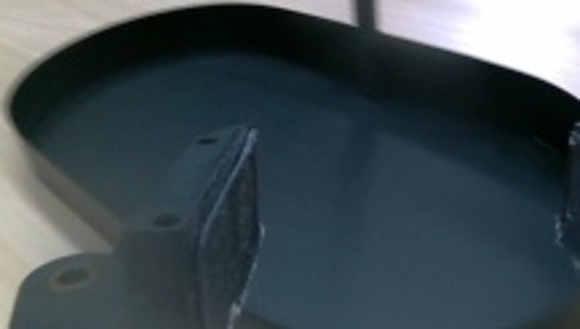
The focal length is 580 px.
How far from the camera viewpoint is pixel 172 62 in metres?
0.360

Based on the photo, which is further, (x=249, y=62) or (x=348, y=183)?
(x=249, y=62)

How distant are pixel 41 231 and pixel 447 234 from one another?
0.527ft

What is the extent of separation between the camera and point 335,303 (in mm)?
188

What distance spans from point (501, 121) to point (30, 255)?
19.8 centimetres

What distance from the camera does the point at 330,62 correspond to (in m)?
0.314

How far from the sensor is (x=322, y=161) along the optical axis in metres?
0.255

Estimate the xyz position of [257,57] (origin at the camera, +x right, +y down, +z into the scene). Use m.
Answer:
(-0.018, -0.064, 0.350)

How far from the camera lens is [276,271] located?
205 millimetres

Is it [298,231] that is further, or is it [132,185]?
[132,185]

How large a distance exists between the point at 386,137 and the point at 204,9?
6.06 inches

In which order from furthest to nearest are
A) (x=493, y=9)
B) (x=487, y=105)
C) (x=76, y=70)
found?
(x=493, y=9)
(x=76, y=70)
(x=487, y=105)

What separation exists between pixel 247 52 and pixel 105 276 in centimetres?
29.6

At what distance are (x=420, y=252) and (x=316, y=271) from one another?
3.7 centimetres

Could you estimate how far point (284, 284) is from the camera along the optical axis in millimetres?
199

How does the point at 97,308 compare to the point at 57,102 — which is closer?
the point at 97,308

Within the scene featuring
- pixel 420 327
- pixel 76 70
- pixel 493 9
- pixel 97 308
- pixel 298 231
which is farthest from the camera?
pixel 493 9

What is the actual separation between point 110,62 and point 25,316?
305 millimetres

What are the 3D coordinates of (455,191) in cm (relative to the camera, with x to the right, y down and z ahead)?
(6.5, 1.1, 22.3)

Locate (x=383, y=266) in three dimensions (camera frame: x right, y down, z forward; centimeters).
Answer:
(3.2, 3.5, 19.9)

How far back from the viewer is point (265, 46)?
347mm

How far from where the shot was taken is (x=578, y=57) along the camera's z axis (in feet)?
0.999

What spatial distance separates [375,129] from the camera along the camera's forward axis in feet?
0.881
